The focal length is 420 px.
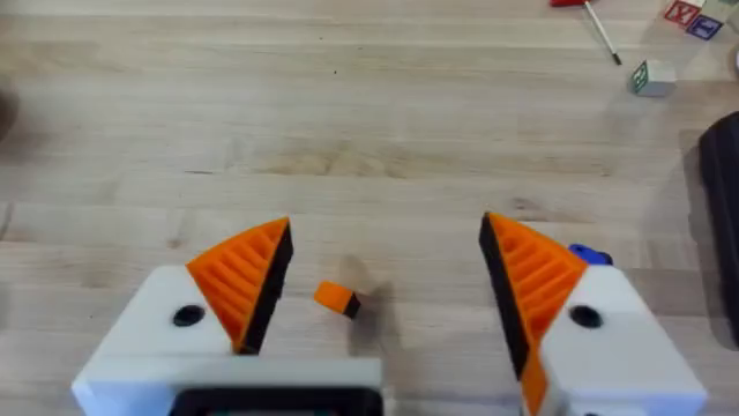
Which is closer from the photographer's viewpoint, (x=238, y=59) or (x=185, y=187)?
(x=185, y=187)

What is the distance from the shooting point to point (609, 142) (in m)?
0.48

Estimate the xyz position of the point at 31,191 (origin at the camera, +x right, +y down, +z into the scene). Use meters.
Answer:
(-0.398, -0.013, 0.490)

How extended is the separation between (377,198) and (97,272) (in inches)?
12.22

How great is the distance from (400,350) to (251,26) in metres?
0.45

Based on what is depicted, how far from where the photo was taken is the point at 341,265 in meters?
0.44

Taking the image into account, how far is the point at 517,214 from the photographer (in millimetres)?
452

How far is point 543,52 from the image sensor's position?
521 mm

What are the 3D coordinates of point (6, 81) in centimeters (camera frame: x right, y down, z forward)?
(-47.7, -15.6, 54.7)

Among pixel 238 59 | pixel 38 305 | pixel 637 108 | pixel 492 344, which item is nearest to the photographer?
pixel 492 344

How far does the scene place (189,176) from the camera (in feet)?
1.60

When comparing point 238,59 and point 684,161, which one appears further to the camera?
point 238,59

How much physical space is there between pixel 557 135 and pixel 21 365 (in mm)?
614

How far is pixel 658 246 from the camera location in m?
0.43

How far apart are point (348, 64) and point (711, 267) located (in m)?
0.46

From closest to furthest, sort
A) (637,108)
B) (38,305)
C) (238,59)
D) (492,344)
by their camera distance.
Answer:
1. (492,344)
2. (38,305)
3. (637,108)
4. (238,59)

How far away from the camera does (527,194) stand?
0.46m

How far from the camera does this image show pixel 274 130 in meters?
0.50

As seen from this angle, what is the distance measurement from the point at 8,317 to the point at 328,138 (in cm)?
38.5

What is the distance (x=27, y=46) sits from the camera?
56.5cm

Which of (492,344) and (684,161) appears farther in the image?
(684,161)

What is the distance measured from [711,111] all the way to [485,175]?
0.27 meters

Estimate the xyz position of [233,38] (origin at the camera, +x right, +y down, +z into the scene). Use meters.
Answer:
(-0.184, -0.214, 0.552)
